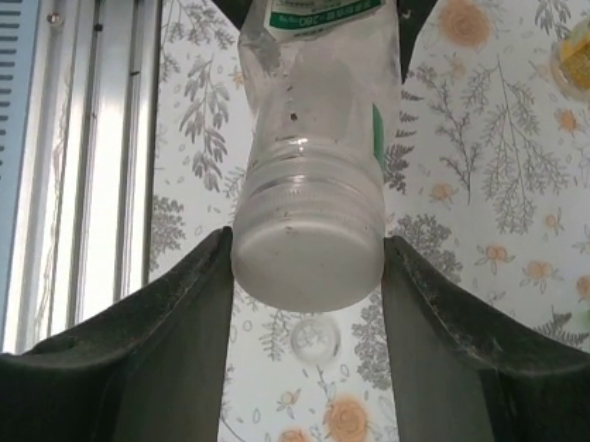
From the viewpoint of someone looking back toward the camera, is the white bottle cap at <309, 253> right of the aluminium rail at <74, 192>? no
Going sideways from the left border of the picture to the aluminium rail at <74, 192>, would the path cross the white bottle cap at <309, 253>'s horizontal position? no
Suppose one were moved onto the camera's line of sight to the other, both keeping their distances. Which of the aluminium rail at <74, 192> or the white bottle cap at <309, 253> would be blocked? the aluminium rail
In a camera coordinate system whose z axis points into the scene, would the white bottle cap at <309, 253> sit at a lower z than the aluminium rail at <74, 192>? yes
